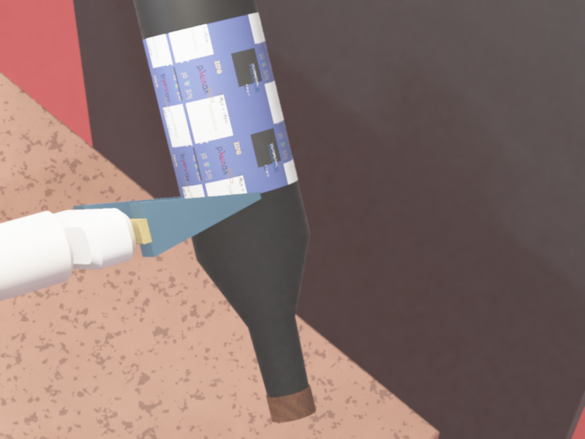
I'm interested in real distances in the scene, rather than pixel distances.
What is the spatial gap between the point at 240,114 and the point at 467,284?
0.814 m

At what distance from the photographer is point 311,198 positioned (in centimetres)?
199.2

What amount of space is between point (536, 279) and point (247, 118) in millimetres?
721

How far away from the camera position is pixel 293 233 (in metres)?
1.104

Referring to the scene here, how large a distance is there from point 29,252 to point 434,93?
690 millimetres

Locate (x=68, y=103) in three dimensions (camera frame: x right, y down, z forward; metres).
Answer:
(-0.327, -0.169, 2.540)

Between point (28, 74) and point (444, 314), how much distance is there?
894mm

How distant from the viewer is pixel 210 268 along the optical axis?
43.74 inches

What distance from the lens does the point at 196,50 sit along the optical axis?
107.9 cm

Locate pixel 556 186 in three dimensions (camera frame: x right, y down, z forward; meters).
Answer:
(0.242, -0.031, 1.601)

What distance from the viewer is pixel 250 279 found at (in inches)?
43.42

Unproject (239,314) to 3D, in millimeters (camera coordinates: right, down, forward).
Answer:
(-34, 62, 1128)

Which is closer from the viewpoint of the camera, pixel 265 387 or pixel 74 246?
pixel 74 246

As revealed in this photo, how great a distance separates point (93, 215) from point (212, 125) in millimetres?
102

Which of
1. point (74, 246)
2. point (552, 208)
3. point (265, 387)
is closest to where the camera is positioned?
point (74, 246)

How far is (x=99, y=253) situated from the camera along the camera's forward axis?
1.025 metres

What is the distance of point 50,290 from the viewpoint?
1484 millimetres

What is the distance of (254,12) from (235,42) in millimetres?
30

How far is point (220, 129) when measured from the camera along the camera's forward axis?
1084mm

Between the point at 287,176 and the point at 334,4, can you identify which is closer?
the point at 287,176

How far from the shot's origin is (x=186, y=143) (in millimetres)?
1094

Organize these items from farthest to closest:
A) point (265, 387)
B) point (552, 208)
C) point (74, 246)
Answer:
point (552, 208), point (265, 387), point (74, 246)
